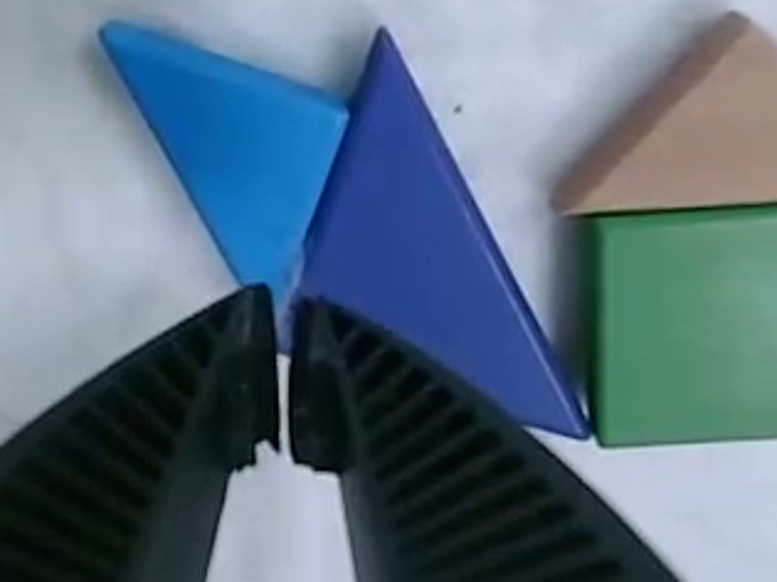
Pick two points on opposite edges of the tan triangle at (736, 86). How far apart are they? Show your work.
Actual span ≈ 2.4 cm
Edge pixels: (732, 16), (744, 203)
Apparent span = √((744 - 732)² + (203 - 16)²) = 187 px
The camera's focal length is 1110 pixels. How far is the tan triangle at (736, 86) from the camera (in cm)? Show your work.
Distance = focal length · actual span / apparent span = 1110 · 2.4 / 187 = 14.2 cm
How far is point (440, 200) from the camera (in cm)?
14.5
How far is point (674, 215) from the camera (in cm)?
14.6
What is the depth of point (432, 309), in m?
0.15
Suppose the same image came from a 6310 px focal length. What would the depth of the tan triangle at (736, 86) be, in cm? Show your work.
Distance = focal length · actual span / apparent span = 6310 · 2.4 / 187 = 81.0 cm
